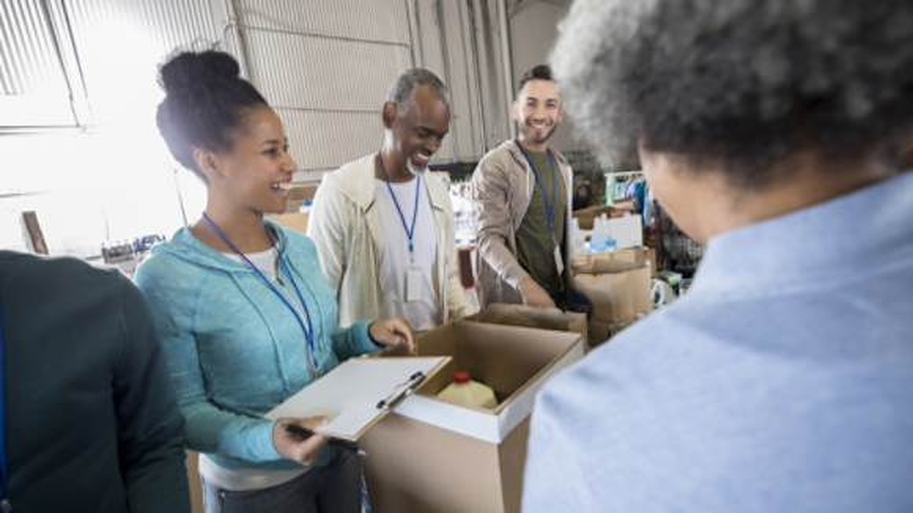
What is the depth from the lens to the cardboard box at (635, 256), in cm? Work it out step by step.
Edge pixels: (610, 252), (655, 275)
True size across the line of sight: about 28.5 cm
Apparent size = sqrt((655 - 610)^2 + (275 - 252)^2) = 51 px
Focal length: about 430 px
Distance from the camera = focal length * true size / apparent size = 430 * 28.5 / 51 = 240.3 cm
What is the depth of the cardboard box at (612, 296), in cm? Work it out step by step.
Edge pixels: (599, 258), (599, 344)
True size across the line of sight: about 30.6 cm
Apparent size = 344 - 258 = 86 px
Distance from the camera = focal length * true size / apparent size = 430 * 30.6 / 86 = 153.0 cm
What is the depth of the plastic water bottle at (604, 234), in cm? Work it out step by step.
Edge pixels: (603, 213), (603, 251)
True size across the line of sight: about 20.5 cm
Apparent size = 251 - 213 = 38 px
Distance from the camera = focal length * true size / apparent size = 430 * 20.5 / 38 = 232.0 cm
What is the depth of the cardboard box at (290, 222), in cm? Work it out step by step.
Edge pixels: (267, 217), (308, 217)
True size across the line of sight: about 28.1 cm
Apparent size = 308 - 267 = 41 px
Distance from the camera = focal length * true size / apparent size = 430 * 28.1 / 41 = 294.7 cm
